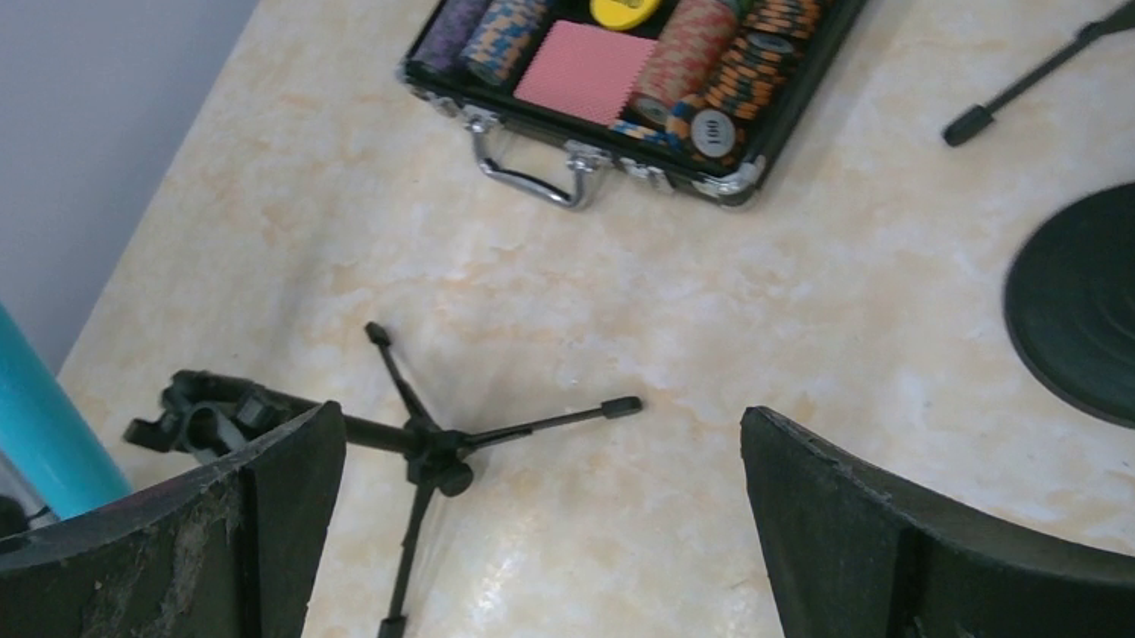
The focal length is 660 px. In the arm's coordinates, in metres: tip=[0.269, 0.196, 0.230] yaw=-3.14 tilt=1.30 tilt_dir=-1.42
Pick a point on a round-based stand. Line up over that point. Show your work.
Round-based stand: at (1106, 271)
Spot straight below the gripper: (743, 520)
Gap right in the image ~ 0.168 m
Gap up in the image ~ 0.092 m
Image right, in the arm's axes = (cos(yaw), sin(yaw)) = (cos(-3.14), sin(-3.14)) = (-1.000, -0.002)
Image up, in the arm's axes = (-sin(yaw), cos(yaw)) = (0.002, -1.000)
Move = gap right * image right + gap up * image up = 0.168 * (-1.000, -0.002) + 0.092 * (0.002, -1.000) = (-0.168, -0.092) m
New position = tip + move = (0.269, 0.196) + (-0.168, -0.092) = (0.101, 0.104) m
Length of the move = sqrt((-0.168)**2 + (-0.092)**2) = 0.192 m
Lined up before the move (within 0.02 m)? 0.192 >= 0.02, so no
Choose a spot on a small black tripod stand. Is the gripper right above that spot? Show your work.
Small black tripod stand: at (1129, 17)
Spot straight below the gripper: (743, 520)
Gap right in the image ~ 0.199 m
Gap up in the image ~ 0.200 m
Image right, in the arm's axes = (cos(yaw), sin(yaw)) = (cos(-3.14), sin(-3.14)) = (-1.000, -0.002)
Image up, in the arm's axes = (-sin(yaw), cos(yaw)) = (0.002, -1.000)
Move = gap right * image right + gap up * image up = 0.199 * (-1.000, -0.002) + 0.200 * (0.002, -1.000) = (-0.199, -0.200) m
New position = tip + move = (0.269, 0.196) + (-0.199, -0.200) = (0.070, -0.004) m
Length of the move = sqrt((-0.199)**2 + (-0.200)**2) = 0.282 m
Lined up (within 0.02 m)? 0.282 >= 0.02, so no
